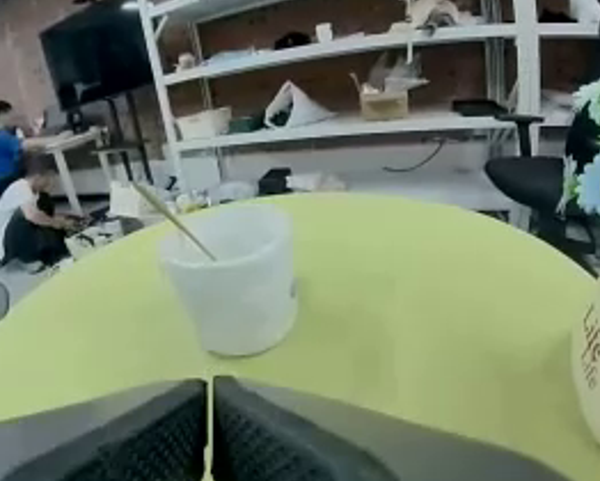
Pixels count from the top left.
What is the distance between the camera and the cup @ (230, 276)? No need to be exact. approx. 0.2 m
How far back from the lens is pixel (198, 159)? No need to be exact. approx. 2.9 m
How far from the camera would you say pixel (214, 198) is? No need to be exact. approx. 2.3 m
